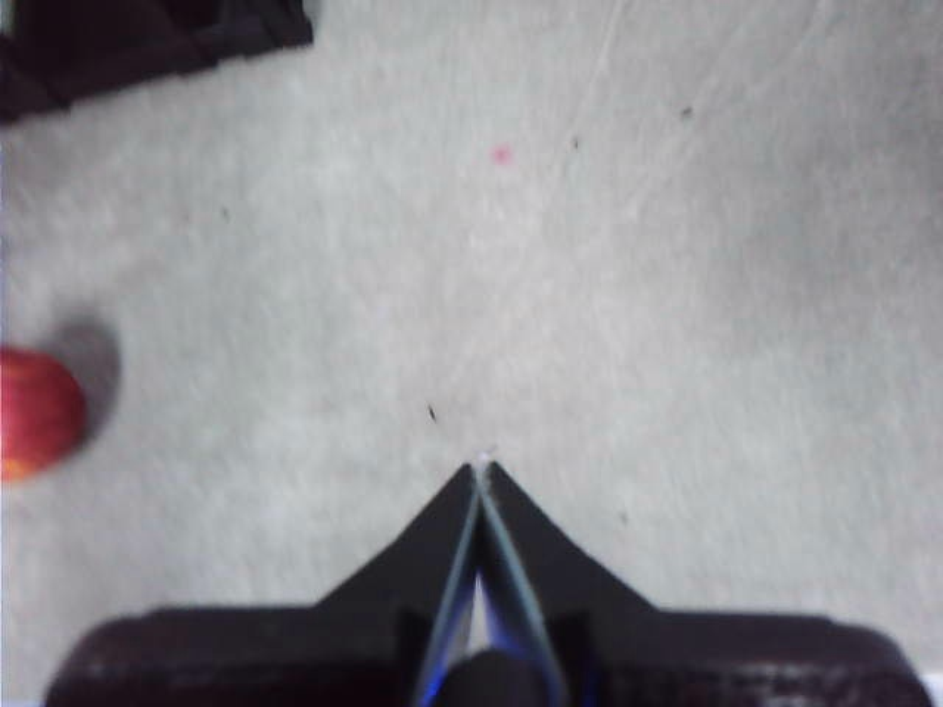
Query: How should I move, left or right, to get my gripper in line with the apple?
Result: Left
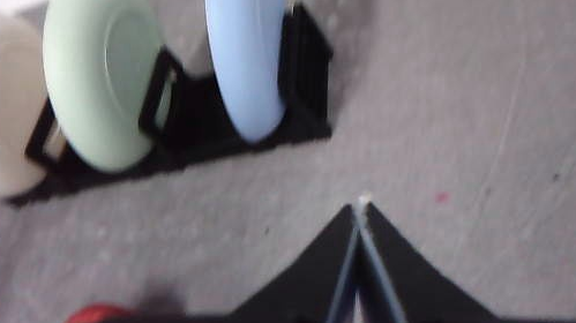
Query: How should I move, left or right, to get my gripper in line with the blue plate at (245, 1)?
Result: Left
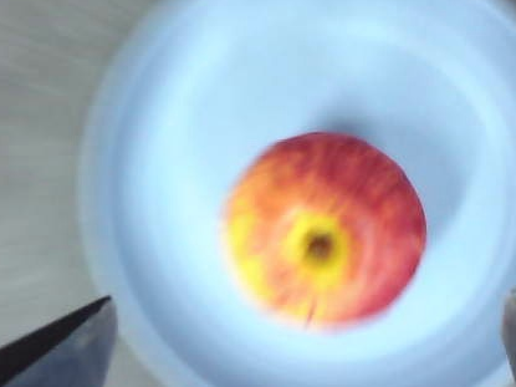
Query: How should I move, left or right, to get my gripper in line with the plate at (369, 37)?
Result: Right
